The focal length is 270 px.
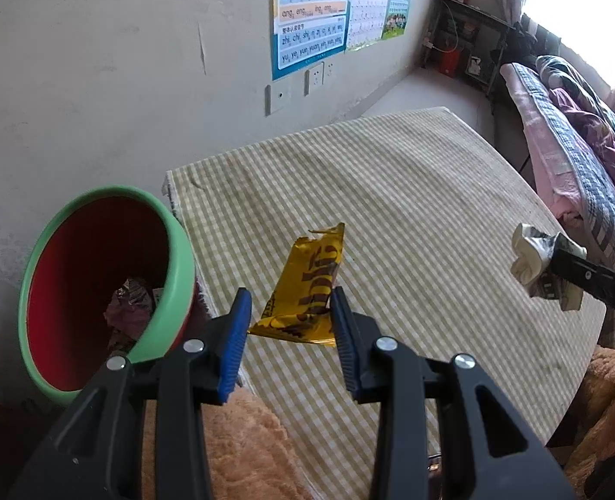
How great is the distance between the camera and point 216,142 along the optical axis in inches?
20.71

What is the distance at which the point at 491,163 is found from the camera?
1.206 feet

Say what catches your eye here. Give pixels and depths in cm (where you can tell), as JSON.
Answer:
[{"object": "crushed paper cup", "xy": [541, 261]}, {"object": "checked table", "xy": [424, 225], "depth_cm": 28.4}, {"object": "yellow snack wrapper", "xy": [309, 290], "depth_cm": 12.8}]

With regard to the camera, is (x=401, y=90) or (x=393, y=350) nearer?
(x=393, y=350)

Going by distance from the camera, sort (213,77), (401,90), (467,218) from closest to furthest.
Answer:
(467,218), (213,77), (401,90)

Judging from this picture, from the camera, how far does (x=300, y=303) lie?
4.97 inches

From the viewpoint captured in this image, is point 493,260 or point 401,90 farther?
point 401,90

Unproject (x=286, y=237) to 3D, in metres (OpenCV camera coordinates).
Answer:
(-0.021, -0.012, 0.262)

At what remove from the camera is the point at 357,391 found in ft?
0.226

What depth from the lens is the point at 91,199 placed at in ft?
0.776

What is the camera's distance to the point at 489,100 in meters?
1.584

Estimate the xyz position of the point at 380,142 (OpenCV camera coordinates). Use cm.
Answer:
(10.7, -15.2, 35.1)

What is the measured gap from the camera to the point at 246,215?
27.2 centimetres

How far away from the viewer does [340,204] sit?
0.950 ft

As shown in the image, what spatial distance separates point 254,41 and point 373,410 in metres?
0.630

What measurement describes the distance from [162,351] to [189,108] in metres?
0.429

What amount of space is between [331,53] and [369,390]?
897 millimetres

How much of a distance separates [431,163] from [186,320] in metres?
0.360
